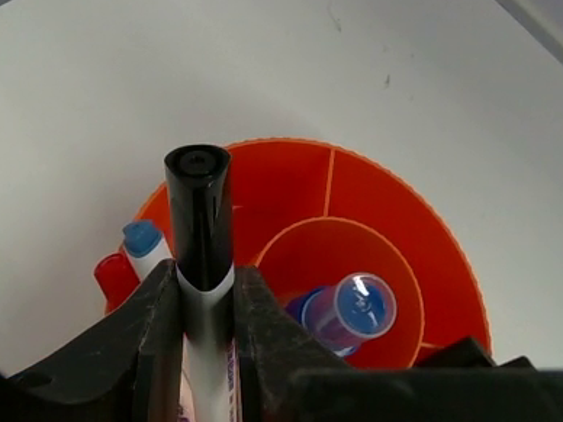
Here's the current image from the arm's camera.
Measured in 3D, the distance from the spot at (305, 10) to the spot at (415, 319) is 10 inches.
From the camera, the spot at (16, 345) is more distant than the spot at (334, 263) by 2 inches.
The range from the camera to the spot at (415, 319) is 8 inches.
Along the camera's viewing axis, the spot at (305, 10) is 15 inches out.
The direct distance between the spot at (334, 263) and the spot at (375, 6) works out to 11 inches.
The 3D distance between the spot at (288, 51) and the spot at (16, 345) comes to 9 inches.
